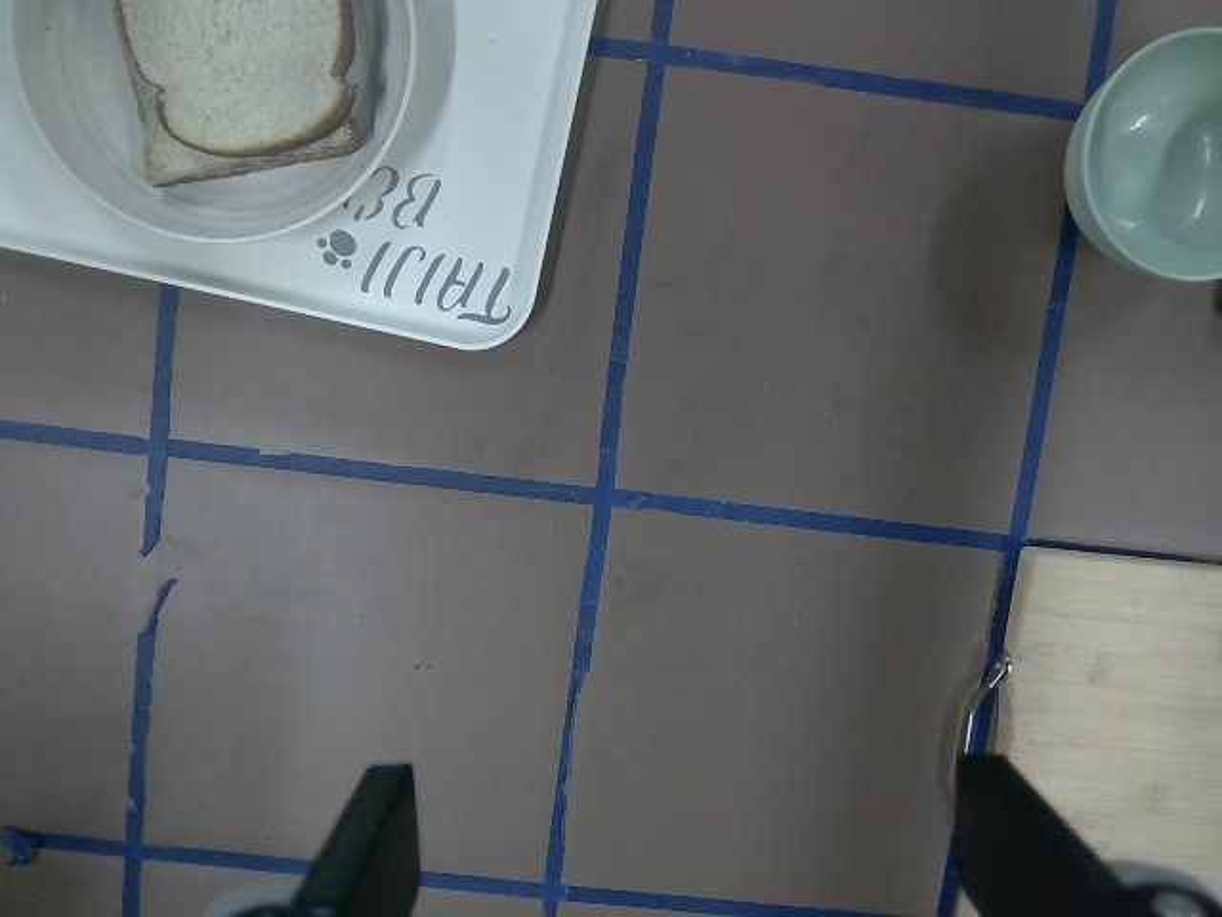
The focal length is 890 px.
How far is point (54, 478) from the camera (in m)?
0.481
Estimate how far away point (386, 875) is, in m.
0.127
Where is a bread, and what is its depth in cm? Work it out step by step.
Location: (243, 75)
Opposite edges: (134, 78), (342, 78)
Size in pixels = 342 - 134 = 208 px
True size ~ 10.5 cm
Distance = focal length * true size / size in pixels = 890 * 10.5 / 208 = 44.9 cm
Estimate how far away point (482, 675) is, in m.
0.507
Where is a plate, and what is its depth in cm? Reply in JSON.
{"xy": [69, 58], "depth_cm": 46.2}
